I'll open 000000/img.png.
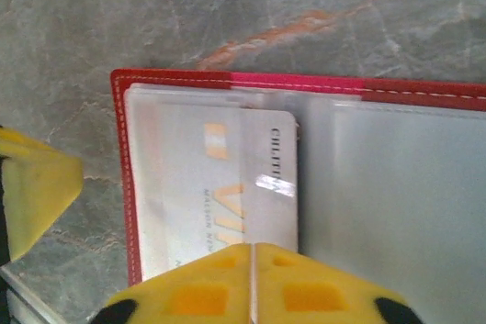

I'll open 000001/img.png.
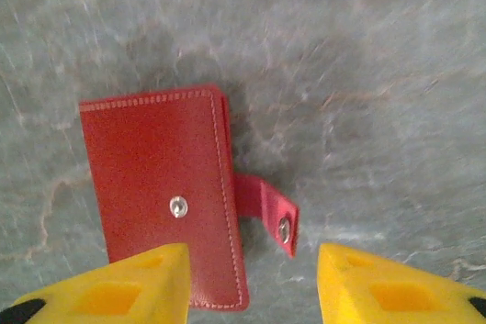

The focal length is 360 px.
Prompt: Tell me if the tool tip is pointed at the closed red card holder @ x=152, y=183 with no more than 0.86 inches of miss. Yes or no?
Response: No.

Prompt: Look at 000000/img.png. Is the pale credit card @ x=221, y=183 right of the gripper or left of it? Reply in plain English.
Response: Left, no doubt.

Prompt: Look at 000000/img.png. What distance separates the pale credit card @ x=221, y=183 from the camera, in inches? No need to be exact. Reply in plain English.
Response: 5 inches, roughly.

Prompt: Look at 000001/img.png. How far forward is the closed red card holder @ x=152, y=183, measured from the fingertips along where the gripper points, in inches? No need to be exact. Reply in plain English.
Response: 3 inches ahead.

